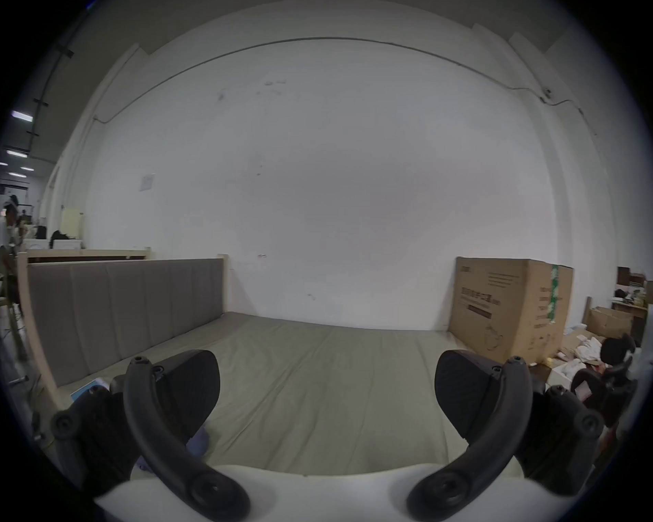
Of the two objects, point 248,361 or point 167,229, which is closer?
point 248,361

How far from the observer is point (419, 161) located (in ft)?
3.560

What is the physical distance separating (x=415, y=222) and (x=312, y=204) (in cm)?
64.0

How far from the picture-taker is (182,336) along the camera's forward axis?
0.705 metres

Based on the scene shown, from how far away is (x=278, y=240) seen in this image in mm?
1175

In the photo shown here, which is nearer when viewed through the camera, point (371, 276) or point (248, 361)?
point (248, 361)

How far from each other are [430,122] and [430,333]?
58.33 inches

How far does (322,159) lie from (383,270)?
0.793 m

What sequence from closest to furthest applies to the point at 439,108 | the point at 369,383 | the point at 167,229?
the point at 369,383 < the point at 439,108 < the point at 167,229

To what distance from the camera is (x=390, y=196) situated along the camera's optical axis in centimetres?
111.2

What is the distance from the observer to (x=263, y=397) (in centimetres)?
45.0

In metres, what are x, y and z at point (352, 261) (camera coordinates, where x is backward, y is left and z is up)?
(-1.143, -0.154, 0.000)

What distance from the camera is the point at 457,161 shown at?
105.6 centimetres

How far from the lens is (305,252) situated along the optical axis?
45.81 inches

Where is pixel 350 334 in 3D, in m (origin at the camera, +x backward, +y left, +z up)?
(-1.014, -0.131, -0.406)

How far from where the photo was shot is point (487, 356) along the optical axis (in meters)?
0.652

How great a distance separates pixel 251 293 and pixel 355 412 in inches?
38.72

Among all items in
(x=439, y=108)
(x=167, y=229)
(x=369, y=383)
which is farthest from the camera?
(x=167, y=229)

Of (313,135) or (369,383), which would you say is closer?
(369,383)

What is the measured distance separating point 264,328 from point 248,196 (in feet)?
2.772

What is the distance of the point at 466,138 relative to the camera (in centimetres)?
103.7

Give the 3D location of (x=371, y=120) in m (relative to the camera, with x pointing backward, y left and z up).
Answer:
(-1.103, -0.311, 0.978)

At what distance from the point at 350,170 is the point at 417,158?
1.544 ft
